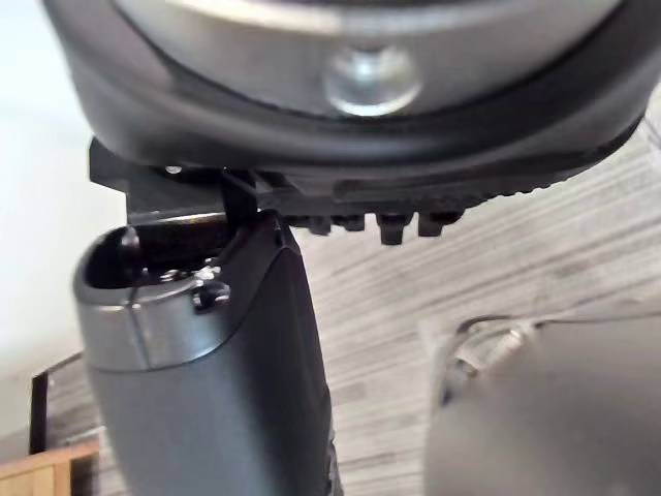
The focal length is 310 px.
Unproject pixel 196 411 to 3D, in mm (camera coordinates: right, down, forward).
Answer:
(-23, 26, 51)

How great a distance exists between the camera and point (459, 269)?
23.01 inches

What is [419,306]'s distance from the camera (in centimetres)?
61.1

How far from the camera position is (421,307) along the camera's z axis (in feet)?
2.00

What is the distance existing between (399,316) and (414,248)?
0.462ft

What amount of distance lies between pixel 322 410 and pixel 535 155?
0.07 meters

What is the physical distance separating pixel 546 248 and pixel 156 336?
24.18 inches

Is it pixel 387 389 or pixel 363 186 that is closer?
pixel 363 186

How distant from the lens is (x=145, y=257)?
61 millimetres

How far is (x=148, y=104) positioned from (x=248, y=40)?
1.8 cm

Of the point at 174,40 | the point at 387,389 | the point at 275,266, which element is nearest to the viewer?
the point at 174,40

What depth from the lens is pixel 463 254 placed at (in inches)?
22.98

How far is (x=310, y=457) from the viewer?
6.7 cm

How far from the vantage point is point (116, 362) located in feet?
0.16

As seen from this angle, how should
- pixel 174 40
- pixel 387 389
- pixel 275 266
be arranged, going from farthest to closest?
pixel 387 389 > pixel 275 266 > pixel 174 40

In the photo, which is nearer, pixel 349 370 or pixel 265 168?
pixel 265 168

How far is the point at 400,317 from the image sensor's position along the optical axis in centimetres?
62.7

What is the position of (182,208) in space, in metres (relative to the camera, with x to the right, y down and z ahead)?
(-0.030, -0.008, 0.060)

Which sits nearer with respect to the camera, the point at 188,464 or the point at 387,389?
the point at 188,464

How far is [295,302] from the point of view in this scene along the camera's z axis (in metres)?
0.07

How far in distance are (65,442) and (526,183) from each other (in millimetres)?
1622

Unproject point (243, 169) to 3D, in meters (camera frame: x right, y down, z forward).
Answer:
(-0.018, -0.016, 0.060)
